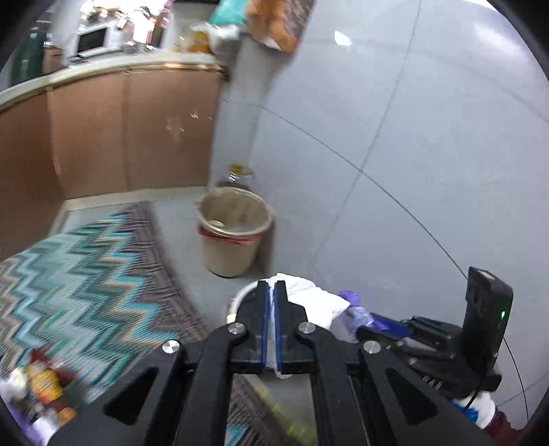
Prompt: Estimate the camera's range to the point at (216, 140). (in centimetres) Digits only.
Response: 90.2

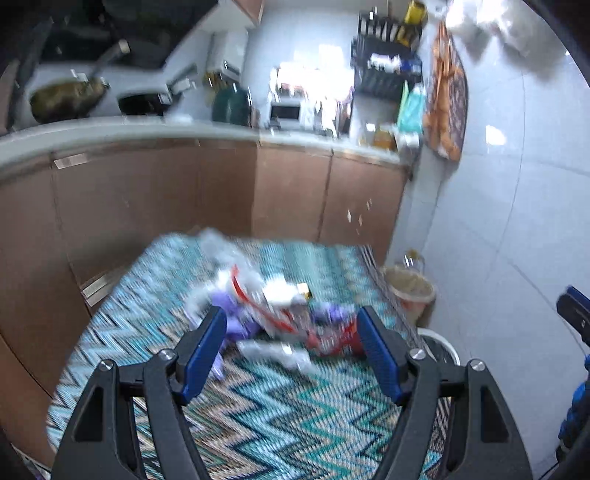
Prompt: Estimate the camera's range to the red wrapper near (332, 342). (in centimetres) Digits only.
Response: 29.8

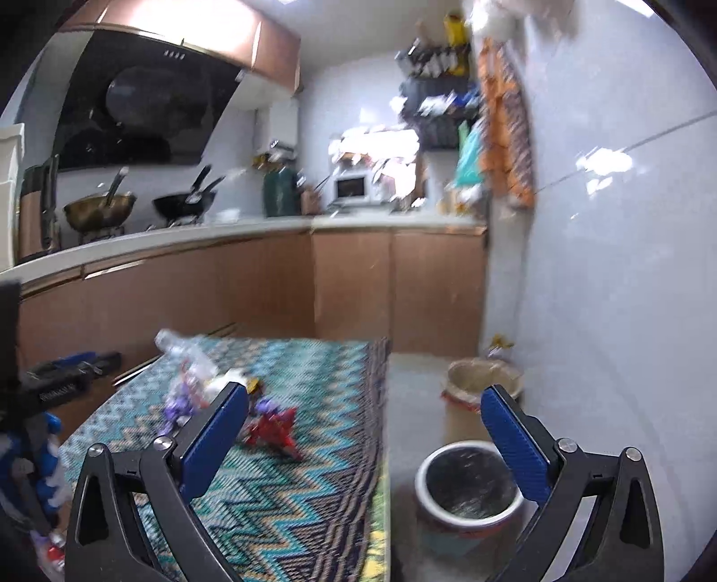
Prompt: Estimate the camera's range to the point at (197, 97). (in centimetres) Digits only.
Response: 81.7

